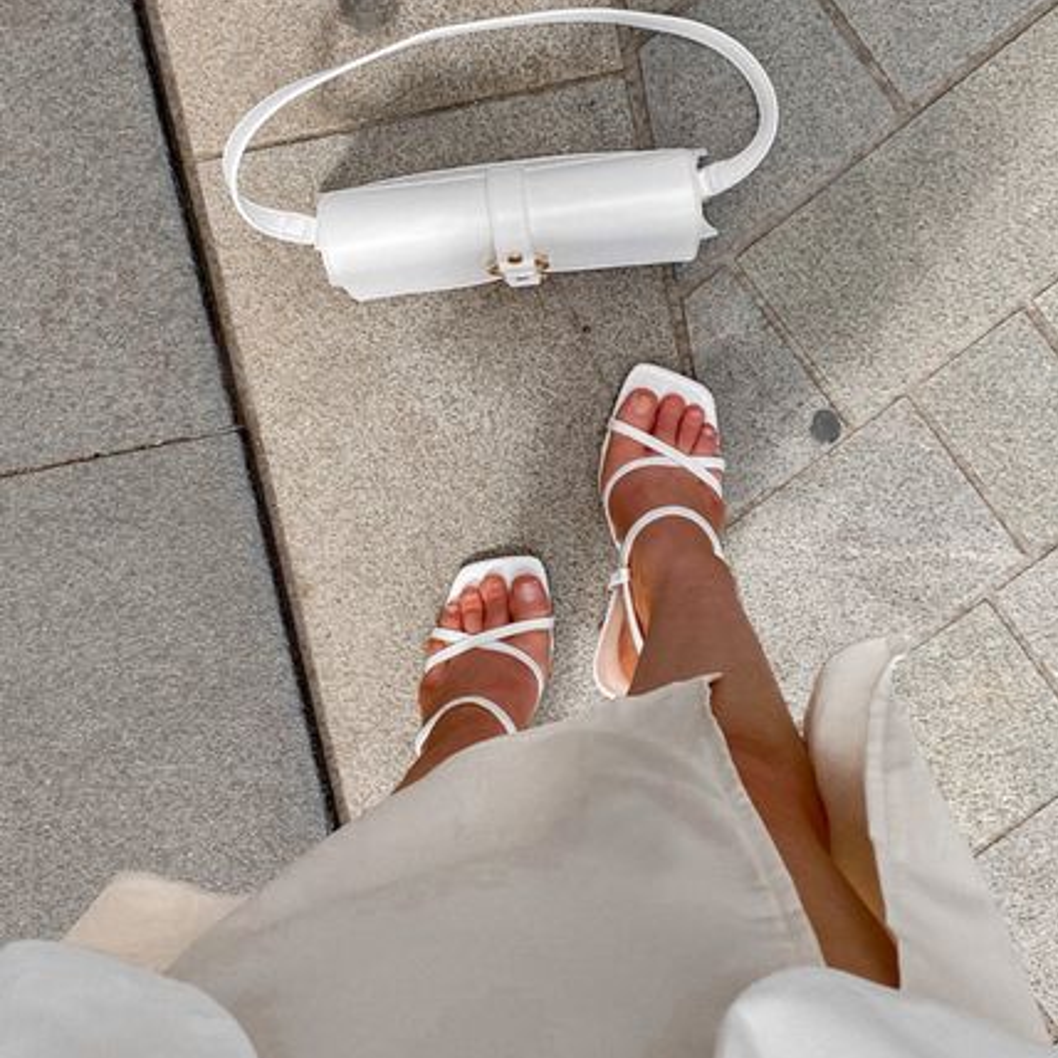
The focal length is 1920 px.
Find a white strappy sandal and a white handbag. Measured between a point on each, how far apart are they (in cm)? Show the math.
White strappy sandal: pixel (626, 545), depth: about 126.9 cm
White handbag: pixel (510, 191), depth: about 121.7 cm
Difference across the image: about 23.7 cm
Depth difference = 126.9 - 121.7 = 5.2 cm
Distance = sqrt(difference across the image^2 + depth difference^2) = sqrt(23.7^2 + 5.2^2) = 24.3 cm
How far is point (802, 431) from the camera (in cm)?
130.3
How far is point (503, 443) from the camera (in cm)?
131.1
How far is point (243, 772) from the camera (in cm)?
132.2
